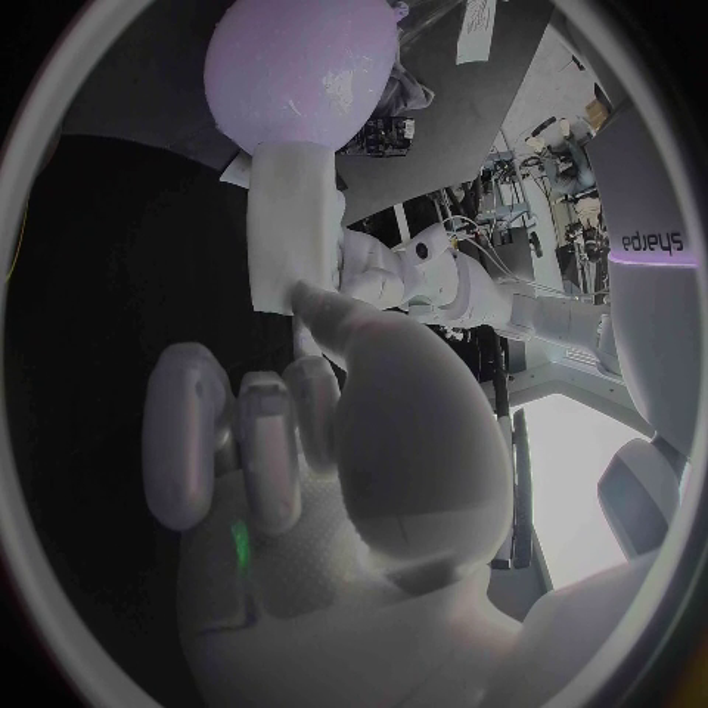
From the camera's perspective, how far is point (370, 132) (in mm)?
254

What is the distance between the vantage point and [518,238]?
102.2cm

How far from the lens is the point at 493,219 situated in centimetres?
102.6

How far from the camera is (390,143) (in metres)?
0.281

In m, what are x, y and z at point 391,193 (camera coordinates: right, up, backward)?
(0.139, 0.414, -0.559)

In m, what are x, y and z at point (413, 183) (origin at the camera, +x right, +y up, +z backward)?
(0.204, 0.427, -0.519)

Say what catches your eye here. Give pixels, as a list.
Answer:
- mask [294,221]
- balloon [303,67]

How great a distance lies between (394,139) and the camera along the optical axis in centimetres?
26.7

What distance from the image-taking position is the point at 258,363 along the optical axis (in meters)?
0.632

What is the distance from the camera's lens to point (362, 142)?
28.3 cm

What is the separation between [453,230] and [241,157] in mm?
1380

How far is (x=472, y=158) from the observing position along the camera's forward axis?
1.329 feet
